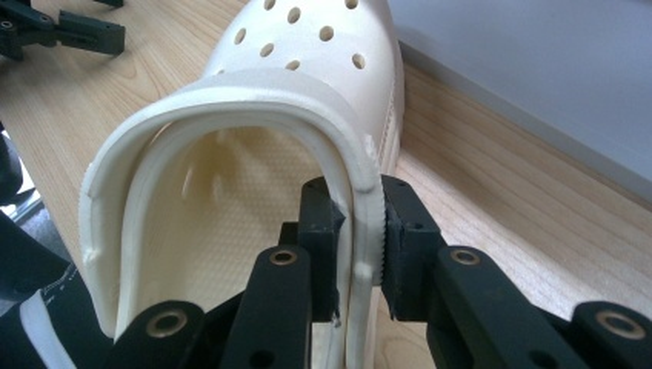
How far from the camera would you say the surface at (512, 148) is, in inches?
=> about 6.8 in
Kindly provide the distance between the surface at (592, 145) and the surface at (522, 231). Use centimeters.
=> about 5.2 cm
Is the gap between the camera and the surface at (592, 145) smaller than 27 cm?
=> yes
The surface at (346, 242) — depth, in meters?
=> about 0.087 m
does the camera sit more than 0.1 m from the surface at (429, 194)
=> yes
